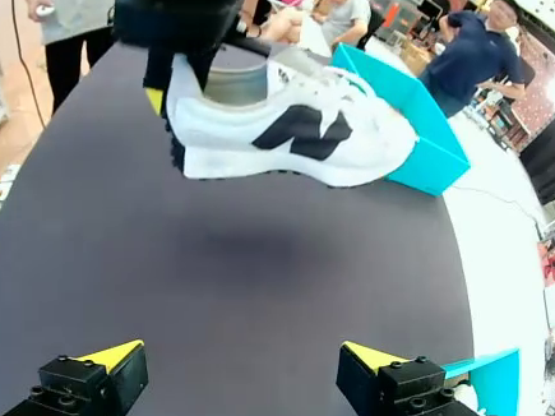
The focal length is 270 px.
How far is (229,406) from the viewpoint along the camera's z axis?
0.26 m

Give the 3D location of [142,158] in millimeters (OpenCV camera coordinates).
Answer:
(-228, -92, 417)

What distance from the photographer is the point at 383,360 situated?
83 mm

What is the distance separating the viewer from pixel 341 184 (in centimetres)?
29.0

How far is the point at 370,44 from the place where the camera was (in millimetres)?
3958

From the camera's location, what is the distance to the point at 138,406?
0.742 feet

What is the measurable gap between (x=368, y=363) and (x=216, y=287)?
28.8 centimetres

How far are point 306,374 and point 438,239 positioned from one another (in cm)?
43.6

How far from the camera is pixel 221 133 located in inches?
9.17

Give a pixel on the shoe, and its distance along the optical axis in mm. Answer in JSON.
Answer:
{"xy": [290, 128], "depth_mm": 242}

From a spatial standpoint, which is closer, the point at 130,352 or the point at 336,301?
the point at 130,352

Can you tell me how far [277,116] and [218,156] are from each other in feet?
0.23

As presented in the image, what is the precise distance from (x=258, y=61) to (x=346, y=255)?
0.60 metres

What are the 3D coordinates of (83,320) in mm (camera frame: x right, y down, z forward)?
(-249, 139, 258)

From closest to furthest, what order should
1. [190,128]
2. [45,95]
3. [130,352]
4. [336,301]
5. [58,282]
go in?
[130,352] < [190,128] < [58,282] < [336,301] < [45,95]

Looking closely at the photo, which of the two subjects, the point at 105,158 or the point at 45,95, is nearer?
the point at 105,158

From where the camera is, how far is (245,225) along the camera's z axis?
1.334ft

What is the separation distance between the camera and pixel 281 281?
1.234 ft
